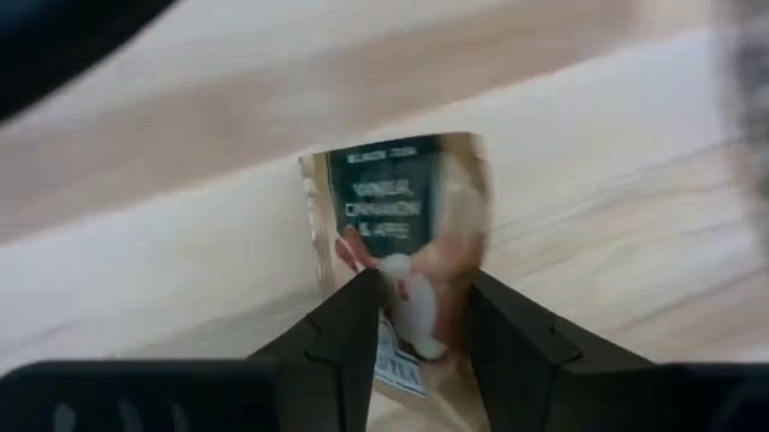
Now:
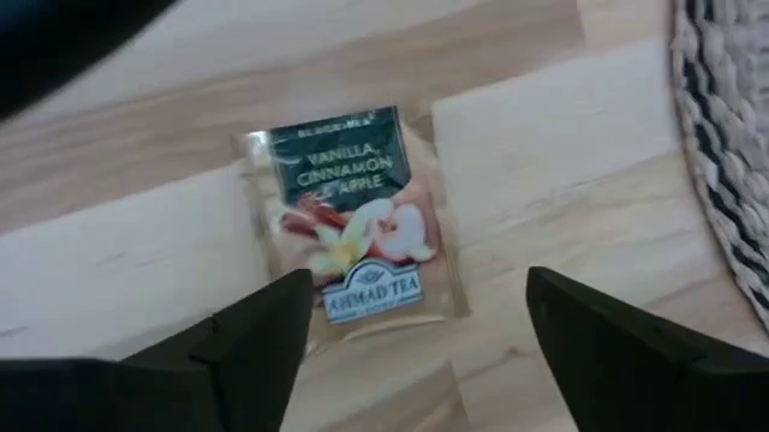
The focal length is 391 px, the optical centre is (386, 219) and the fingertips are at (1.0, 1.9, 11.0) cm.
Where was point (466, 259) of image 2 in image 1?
[509, 255]
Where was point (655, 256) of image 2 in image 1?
[701, 247]
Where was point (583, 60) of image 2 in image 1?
[632, 54]
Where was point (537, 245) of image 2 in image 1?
[583, 238]
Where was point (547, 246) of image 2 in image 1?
[591, 239]
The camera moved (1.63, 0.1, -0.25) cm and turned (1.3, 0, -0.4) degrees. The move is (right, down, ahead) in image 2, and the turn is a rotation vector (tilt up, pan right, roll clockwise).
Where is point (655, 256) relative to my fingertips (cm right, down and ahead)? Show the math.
In image 1: (701, 247)
Lens distortion: small
Without the rotation = (701, 247) rotated by (-1.3, 0, 0.4) degrees = (701, 258)
Shift in x = 701 - 655 = 46 px
Pixels from centre = 701 - 386 = 315 px
Depth = (focal length × move right - pixels from centre × move ahead) / shift = (391 × 1.63 - 315 × (-0.25)) / 46 = (637.33 - (-78.75)) / 46 = 716.08 / 46 = 15.6 cm
Right of the camera ≈ 10.9 cm
Down from the camera ≈ 1.5 cm
Offset = (right, down, depth) - fingertips = (10.9, 1.5, 15.6) - (1.0, 1.9, 11.0) = (9.9, -0.4, 4.6) cm
Between the fingers? no
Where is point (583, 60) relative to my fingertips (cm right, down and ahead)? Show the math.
In image 1: (632, 54)
Lens distortion: small
Without the rotation = (632, 54) rotated by (-1.3, 0, 0.4) degrees = (631, 66)
Shift in x = 631 - 583 = 48 px
Pixels from centre = 631 - 386 = 245 px
Depth = (focal length × move right - pixels from centre × move ahead) / shift = (391 × 1.63 - 245 × (-0.25)) / 48 = (637.33 - (-61.25)) / 48 = 698.58 / 48 = 14.6 cm
Right of the camera = (x - centre x) × depth / focal length = (583 - 386) × 14.6 / 391 = 7.4 cm
Down from the camera = (y - centre y) × depth / focal length = (60 - 219) × 14.6 / 391 = -5.9 cm
Offset = (right, down, depth) - fingertips = (7.4, -5.9, 14.6) - (1.0, 1.9, 11.0) = (6.4, -7.8, 3.6) cm
Between the fingers? no
